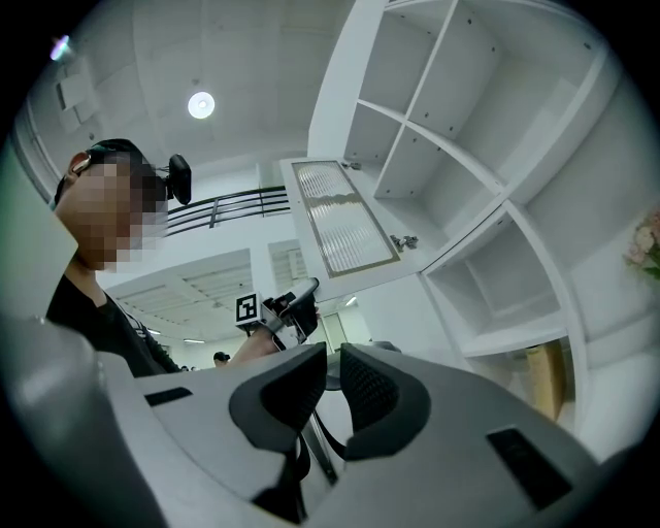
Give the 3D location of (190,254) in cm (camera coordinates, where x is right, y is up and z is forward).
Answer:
(-178.9, 13.1, 156.3)

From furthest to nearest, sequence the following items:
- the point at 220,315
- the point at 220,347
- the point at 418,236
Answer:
the point at 220,347 → the point at 220,315 → the point at 418,236

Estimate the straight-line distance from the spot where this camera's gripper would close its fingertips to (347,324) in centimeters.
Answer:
600.6

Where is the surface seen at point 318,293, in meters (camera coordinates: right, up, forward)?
(-0.030, -0.064, 0.342)

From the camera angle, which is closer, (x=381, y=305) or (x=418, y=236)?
(x=418, y=236)

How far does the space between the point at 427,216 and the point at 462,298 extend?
0.350m

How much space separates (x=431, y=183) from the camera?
525mm

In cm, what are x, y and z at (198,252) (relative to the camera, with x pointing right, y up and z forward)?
(-166.6, 15.6, 159.1)

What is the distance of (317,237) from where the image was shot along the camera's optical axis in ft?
1.371

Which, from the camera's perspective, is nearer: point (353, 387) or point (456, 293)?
point (353, 387)

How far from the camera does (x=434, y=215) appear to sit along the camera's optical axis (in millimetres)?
553

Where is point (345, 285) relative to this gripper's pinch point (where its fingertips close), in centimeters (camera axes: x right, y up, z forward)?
(4.0, 0.5, 25.5)

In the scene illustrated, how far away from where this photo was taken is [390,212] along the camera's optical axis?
52.0cm

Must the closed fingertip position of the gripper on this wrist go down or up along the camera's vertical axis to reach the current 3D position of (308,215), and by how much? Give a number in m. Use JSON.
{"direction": "up", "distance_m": 0.203}

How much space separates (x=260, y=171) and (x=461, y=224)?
4227 millimetres

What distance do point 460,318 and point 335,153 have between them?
1528 millimetres

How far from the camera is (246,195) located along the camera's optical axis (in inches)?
96.17

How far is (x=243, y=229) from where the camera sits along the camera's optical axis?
179.9 centimetres

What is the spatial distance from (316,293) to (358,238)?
202mm

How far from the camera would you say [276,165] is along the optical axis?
3350mm

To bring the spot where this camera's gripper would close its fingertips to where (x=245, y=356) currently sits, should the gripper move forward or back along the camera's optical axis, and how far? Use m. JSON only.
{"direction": "forward", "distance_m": 0.163}

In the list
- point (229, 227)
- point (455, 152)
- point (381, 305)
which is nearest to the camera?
point (455, 152)

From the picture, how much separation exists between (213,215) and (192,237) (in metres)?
0.618

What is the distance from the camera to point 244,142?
2.756 m

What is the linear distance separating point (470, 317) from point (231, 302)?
4136mm

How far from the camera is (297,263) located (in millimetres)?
2609

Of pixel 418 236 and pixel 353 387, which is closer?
pixel 353 387
